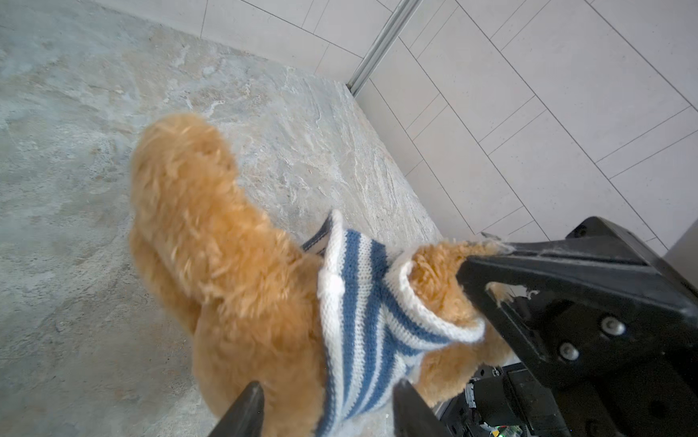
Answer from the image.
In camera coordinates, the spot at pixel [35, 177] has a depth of 231 millimetres.
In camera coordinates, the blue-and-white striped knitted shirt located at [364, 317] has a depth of 124 millimetres.
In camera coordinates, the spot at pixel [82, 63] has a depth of 326 millimetres.
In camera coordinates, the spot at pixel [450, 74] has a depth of 723 millimetres.
